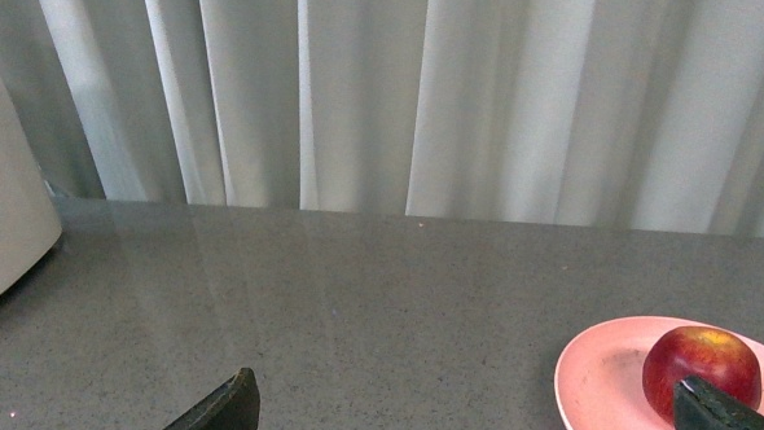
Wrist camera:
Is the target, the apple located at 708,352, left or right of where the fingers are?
right

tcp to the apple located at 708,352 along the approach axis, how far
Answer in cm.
21.6 cm

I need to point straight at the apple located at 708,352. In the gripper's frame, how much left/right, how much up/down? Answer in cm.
right 20.4 cm / down 15.9 cm

